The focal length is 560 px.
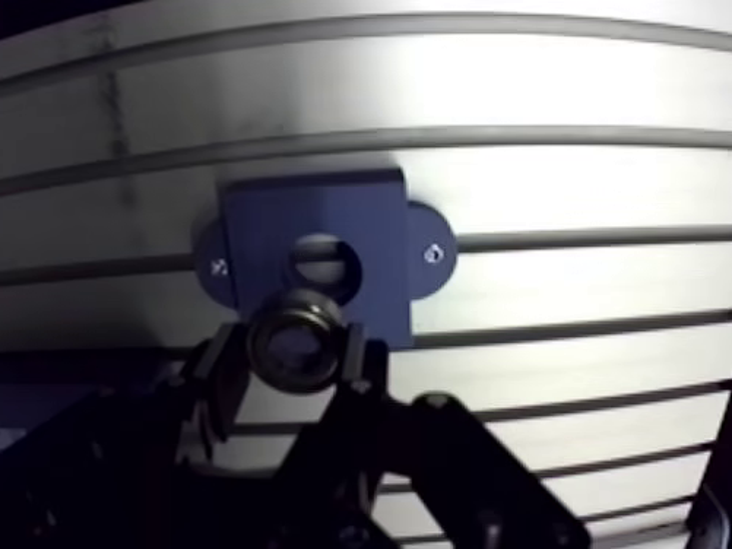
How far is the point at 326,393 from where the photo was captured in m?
0.284

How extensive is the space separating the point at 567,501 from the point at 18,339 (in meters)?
0.350

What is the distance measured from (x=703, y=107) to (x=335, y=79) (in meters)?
0.174

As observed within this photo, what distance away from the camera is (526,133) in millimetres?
240

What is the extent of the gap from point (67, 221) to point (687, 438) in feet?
1.244

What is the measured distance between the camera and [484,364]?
27.9 cm

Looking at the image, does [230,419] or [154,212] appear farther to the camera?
[154,212]

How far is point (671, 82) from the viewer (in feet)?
0.725

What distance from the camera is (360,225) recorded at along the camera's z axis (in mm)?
225

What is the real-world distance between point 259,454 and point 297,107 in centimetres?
19.0

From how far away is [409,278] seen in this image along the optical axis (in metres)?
0.248

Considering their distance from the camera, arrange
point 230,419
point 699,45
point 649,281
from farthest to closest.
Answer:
point 649,281 → point 699,45 → point 230,419

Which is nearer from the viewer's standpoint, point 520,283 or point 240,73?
point 240,73

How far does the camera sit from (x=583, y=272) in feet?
0.851

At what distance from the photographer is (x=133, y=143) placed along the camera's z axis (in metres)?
0.235

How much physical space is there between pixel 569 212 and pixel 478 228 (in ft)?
0.144

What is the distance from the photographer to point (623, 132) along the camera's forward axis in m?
0.238

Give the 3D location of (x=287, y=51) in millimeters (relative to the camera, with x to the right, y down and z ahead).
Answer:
(-34, -93, 221)

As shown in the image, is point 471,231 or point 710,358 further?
point 710,358

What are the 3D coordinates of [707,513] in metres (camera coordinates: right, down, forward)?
(0.253, 0.178, 0.332)

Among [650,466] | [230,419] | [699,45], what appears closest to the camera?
[230,419]

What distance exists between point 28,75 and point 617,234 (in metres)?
0.302

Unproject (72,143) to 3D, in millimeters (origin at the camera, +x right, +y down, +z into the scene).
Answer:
(-139, -62, 234)
